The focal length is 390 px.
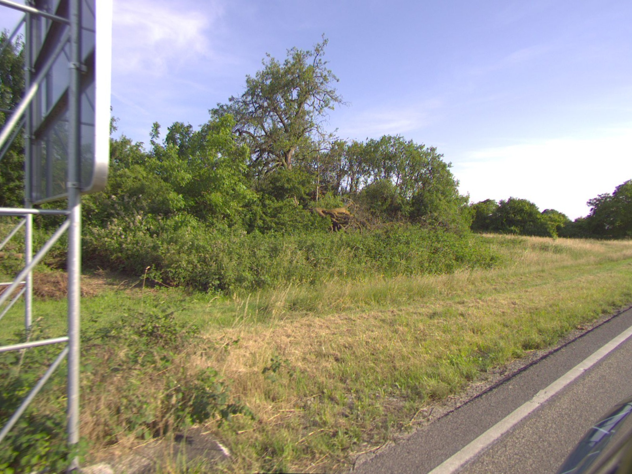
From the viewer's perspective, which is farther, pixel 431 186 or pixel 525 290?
pixel 431 186

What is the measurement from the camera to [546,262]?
2122 cm

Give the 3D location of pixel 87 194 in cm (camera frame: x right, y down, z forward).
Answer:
(-968, -171, 1596)

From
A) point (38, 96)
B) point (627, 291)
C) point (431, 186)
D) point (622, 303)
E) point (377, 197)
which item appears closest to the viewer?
point (38, 96)

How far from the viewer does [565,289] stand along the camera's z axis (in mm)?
11165

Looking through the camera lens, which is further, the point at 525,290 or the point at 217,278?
the point at 525,290

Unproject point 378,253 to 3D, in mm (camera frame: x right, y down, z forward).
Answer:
(2218, 575, 14348)

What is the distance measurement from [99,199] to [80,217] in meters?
1.05

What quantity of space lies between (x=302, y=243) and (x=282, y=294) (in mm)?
4522

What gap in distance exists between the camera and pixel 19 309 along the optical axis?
7107 mm

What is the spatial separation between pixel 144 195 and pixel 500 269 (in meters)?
15.4

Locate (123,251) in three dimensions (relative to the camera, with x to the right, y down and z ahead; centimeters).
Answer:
(-641, 44, 1260)

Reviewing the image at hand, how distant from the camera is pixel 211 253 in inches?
425

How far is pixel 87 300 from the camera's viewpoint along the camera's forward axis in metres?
8.07

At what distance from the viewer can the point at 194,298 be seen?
914 centimetres

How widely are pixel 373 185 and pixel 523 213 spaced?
56590mm

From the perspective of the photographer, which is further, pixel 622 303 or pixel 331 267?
pixel 331 267

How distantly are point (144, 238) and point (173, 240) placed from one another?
1.39 meters

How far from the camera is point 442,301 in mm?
9834

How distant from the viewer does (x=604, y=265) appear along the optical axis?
22.3 meters

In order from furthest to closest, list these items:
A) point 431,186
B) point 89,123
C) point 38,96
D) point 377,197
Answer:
point 377,197, point 431,186, point 89,123, point 38,96

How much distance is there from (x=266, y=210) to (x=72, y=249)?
8.27 meters

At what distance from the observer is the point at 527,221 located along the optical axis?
76457 mm
